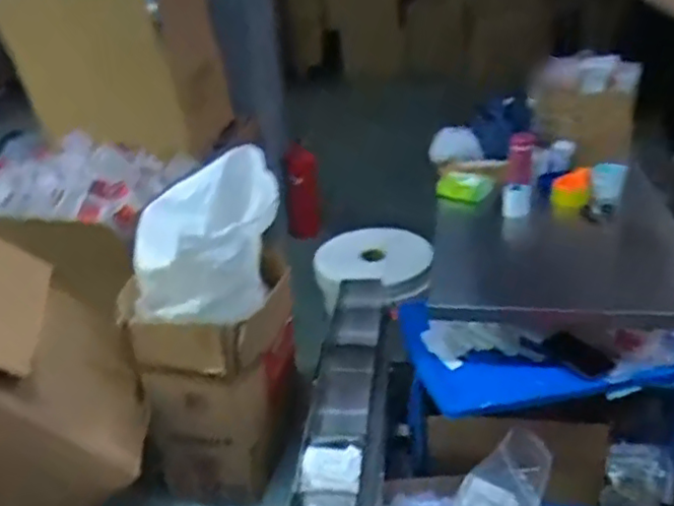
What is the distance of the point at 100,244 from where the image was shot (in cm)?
168.3

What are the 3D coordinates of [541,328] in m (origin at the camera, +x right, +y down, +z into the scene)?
(0.454, 0.168, 1.442)

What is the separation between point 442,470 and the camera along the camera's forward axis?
1682 millimetres

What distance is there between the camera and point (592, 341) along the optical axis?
1.451 meters

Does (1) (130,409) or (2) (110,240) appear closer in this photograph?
(1) (130,409)

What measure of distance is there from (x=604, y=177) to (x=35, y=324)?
4.699 ft

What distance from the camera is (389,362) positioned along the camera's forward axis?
170.0cm

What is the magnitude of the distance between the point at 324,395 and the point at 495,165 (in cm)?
80.7

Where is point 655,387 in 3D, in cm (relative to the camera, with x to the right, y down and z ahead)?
(67.5, 28.5, 138.0)

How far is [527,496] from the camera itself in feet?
4.189

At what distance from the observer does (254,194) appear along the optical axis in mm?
1575

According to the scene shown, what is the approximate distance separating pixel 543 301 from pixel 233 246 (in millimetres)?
1202

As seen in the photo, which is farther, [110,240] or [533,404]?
[110,240]

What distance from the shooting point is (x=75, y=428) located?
1.353 meters

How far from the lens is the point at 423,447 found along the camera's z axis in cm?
169.1

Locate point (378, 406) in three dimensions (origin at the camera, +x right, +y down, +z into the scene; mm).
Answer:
(106, 396, 1674)

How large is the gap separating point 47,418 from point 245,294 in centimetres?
47.3

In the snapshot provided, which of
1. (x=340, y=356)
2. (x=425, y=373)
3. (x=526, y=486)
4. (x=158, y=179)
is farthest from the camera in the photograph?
(x=158, y=179)

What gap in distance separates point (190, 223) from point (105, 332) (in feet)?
1.066

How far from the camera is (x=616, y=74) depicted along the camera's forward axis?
181.6cm

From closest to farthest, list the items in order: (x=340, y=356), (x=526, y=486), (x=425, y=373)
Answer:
1. (x=526, y=486)
2. (x=425, y=373)
3. (x=340, y=356)

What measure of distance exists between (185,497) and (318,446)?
1.756 feet

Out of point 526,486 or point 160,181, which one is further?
point 160,181
